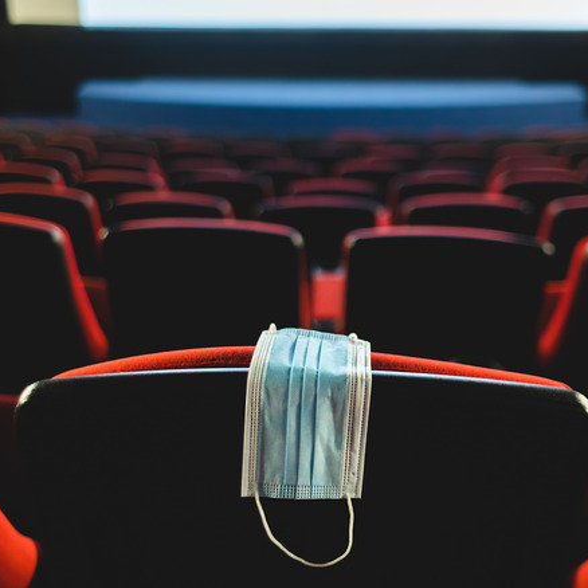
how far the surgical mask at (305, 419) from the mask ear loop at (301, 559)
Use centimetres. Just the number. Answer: 13.4
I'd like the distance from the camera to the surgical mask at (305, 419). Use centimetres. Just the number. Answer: 58.4
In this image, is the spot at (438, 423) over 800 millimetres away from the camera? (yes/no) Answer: No.
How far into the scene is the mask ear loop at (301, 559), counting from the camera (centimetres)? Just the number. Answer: 63.0
